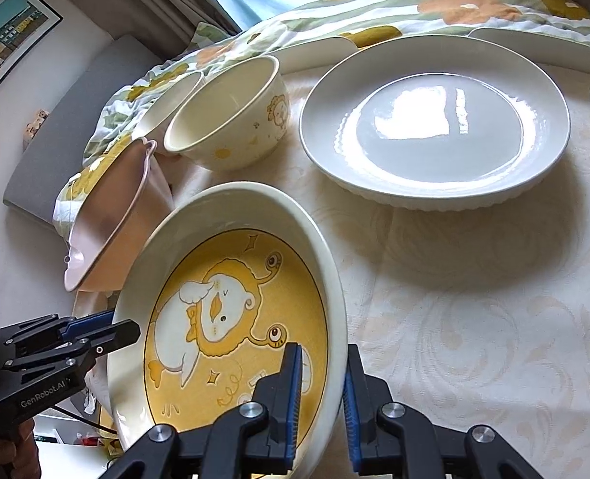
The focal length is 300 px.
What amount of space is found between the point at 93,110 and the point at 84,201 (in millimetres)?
1122

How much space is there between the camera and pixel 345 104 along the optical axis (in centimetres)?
21.9

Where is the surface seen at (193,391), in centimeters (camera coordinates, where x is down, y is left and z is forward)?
(9.1, 6.4, 15.8)

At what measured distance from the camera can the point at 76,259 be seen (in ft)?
0.86

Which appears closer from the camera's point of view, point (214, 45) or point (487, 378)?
point (487, 378)

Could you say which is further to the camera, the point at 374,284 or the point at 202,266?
the point at 202,266

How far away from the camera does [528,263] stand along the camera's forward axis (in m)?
0.11

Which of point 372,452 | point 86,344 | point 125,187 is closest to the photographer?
point 372,452

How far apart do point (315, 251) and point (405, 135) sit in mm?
120

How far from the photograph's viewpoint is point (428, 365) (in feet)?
0.38

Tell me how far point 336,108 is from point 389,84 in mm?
51

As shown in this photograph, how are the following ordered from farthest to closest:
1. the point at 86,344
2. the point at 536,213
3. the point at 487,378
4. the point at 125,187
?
the point at 125,187 → the point at 86,344 → the point at 536,213 → the point at 487,378

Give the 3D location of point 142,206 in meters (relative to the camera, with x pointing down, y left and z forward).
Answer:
(-0.029, 0.119, 0.210)

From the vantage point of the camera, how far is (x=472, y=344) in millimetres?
111

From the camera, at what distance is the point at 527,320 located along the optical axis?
103 mm

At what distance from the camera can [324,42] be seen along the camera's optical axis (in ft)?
0.79

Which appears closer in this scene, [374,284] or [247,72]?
[374,284]

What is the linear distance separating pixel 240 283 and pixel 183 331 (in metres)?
0.06

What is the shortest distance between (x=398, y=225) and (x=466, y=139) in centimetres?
7.9

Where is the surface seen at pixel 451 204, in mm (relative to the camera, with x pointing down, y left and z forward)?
(-18, -71, 122)

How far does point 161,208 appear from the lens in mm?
236

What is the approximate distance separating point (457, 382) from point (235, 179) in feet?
0.72

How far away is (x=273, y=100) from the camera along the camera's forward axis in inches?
7.96
